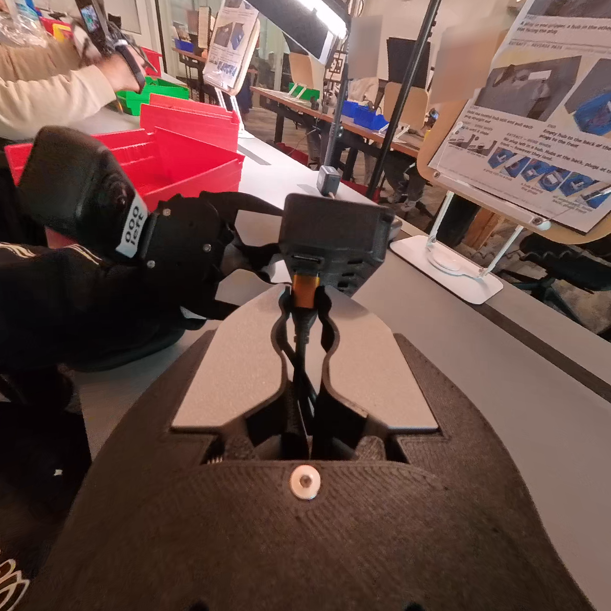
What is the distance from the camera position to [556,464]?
286 mm

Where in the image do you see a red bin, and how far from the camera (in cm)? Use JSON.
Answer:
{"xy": [185, 158], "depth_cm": 56.3}

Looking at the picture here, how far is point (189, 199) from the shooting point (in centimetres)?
18.8

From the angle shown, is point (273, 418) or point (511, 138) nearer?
point (273, 418)

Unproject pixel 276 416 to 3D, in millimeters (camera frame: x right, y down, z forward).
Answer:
(-8, 31, 72)

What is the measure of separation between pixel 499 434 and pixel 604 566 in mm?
114

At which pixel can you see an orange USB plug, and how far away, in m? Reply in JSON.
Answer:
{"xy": [305, 287], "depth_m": 0.131}

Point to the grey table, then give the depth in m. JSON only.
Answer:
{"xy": [495, 380], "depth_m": 0.360}

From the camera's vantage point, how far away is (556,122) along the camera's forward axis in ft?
1.26

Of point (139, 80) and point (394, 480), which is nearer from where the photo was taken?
point (394, 480)

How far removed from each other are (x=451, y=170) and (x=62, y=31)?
2.25m

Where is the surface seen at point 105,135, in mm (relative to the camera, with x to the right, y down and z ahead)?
(-352, -299, 451)

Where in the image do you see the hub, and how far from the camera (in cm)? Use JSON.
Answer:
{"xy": [333, 228], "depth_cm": 10.1}

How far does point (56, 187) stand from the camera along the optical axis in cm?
10.4

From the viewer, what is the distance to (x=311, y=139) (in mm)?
2716

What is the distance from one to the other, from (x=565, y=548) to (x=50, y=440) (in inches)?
18.82

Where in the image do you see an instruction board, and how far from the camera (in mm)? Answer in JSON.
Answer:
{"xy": [535, 125], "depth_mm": 399}

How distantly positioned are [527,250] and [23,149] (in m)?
2.08

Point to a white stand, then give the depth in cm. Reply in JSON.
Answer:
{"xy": [456, 264], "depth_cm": 57.5}

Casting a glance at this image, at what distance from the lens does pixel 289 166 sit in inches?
35.79

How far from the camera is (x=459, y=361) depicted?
0.37 m

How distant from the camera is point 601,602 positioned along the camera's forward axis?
20.7 cm

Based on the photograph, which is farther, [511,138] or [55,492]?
[511,138]
